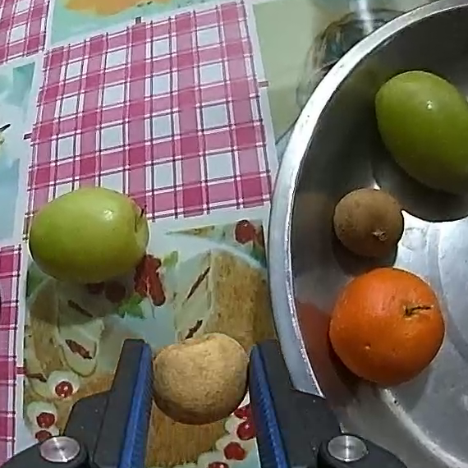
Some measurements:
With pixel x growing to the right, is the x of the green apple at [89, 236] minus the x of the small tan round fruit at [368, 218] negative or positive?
negative

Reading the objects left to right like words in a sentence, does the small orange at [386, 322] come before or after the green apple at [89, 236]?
after

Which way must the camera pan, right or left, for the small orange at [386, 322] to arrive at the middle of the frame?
right

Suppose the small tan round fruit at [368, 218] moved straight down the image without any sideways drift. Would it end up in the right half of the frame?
yes

